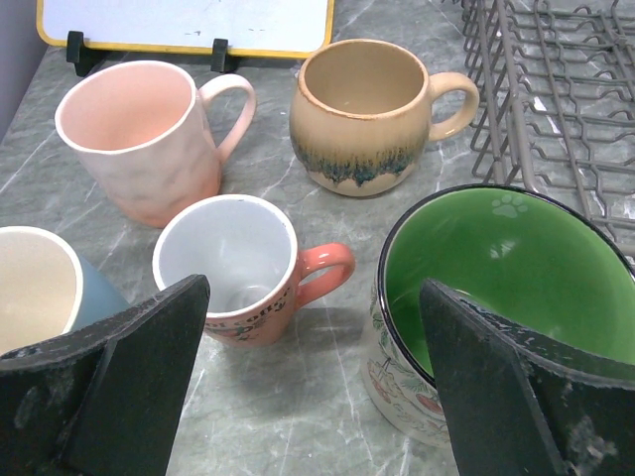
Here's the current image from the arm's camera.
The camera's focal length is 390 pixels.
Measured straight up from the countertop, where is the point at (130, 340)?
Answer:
Approx. 6.4 inches
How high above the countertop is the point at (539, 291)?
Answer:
Approx. 2.4 inches
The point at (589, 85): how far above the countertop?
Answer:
Approx. 0.0 inches
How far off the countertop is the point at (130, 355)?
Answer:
Approx. 6.3 inches
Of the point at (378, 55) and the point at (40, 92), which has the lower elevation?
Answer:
The point at (40, 92)
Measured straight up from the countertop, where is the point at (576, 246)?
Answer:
Approx. 3.9 inches
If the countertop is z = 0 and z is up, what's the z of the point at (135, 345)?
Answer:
Approx. 6.2 inches
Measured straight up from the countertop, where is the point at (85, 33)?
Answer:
Approx. 1.3 inches
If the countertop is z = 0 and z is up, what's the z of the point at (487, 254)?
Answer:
Approx. 2.4 inches
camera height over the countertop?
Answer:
Approx. 9.8 inches
